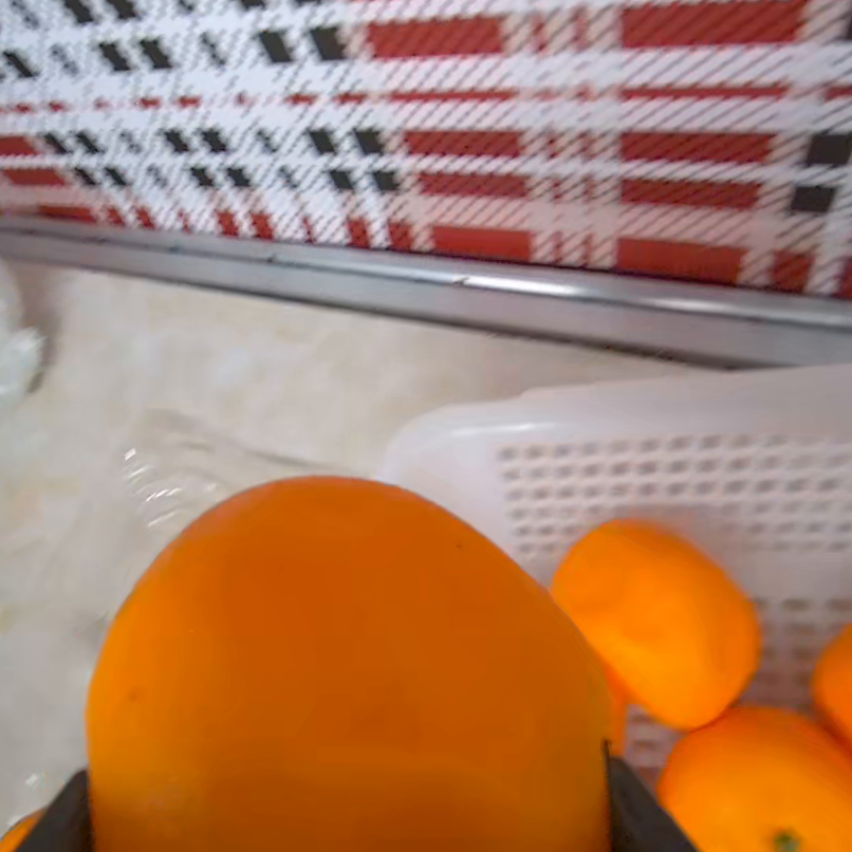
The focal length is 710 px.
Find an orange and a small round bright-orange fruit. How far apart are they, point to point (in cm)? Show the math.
Orange: at (349, 704), depth ~ 8.5 cm
Small round bright-orange fruit: at (772, 797), depth ~ 24.4 cm
Difference in the image plane ~ 17.6 cm
Depth difference = 24.4 - 8.5 = 15.9 cm
Distance = sqrt(difference in the image plane**2 + depth difference**2) = sqrt(17.6**2 + 15.9**2) = 23.7 cm
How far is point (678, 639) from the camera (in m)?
0.256
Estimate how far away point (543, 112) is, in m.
0.348
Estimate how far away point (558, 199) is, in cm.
40.0
